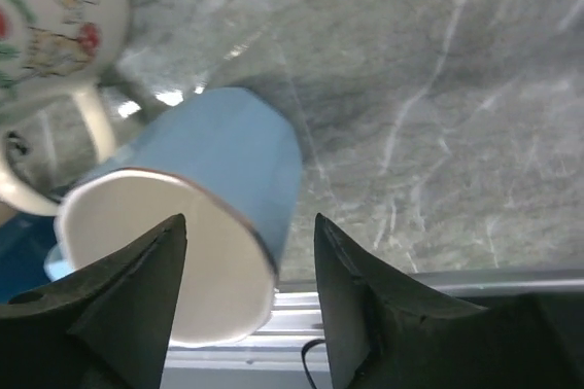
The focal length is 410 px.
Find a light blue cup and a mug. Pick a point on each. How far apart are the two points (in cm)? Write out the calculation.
Light blue cup: at (218, 162), depth ≈ 14.4 cm
Mug: at (26, 8), depth ≈ 14.3 cm
Offset across the image ≈ 8.8 cm
Depth offset = 14.4 - 14.3 = 0.1 cm
Straight-line distance = √(offset across the image² + depth offset²) = √(8.8² + 0.1²) = 8.8 cm
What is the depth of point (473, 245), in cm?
24.2
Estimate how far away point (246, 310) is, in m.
0.150
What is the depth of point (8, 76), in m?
0.141
